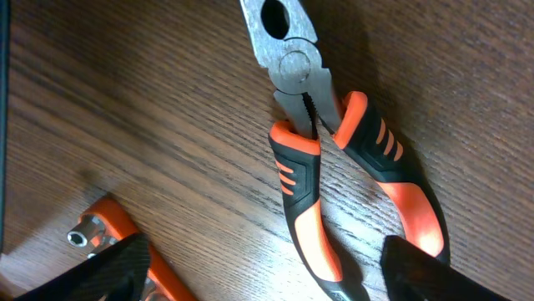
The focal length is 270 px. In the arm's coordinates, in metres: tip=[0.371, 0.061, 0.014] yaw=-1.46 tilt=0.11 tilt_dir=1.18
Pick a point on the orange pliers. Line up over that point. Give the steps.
Orange pliers: pixel (299, 175)
Spot straight below the gripper: (270, 209)
Error right in the picture ≈ 0.011 m
Error up in the picture ≈ 0.026 m
Picture right, in the arm's axes = (cos(yaw), sin(yaw)) = (cos(-1.46), sin(-1.46)) = (0.111, -0.994)
Picture up, in the arm's axes = (-sin(yaw), cos(yaw)) = (0.994, 0.111)
Move = error right × picture right + error up × picture up = 0.011 × (0.111, -0.994) + 0.026 × (0.994, 0.111) = (0.027, -0.008) m
New position = tip + move = (0.371, 0.061) + (0.027, -0.008) = (0.398, 0.053) m
Length of the move = √(0.027² + (-0.008)²) = 0.028 m
Lined up before the move (within 0.02 m)? 0.028 ≥ 0.02, so no
